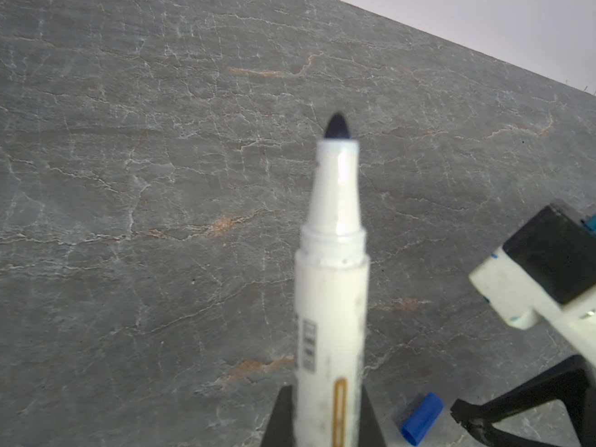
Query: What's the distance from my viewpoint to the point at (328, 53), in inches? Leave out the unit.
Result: 14.9
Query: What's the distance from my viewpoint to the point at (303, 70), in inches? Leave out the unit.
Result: 13.8
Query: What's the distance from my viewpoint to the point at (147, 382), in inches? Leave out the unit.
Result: 7.3
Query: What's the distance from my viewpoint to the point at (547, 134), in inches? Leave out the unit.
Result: 17.1
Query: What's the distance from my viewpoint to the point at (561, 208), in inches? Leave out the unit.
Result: 4.5
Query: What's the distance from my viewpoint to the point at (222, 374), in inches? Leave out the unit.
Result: 7.7
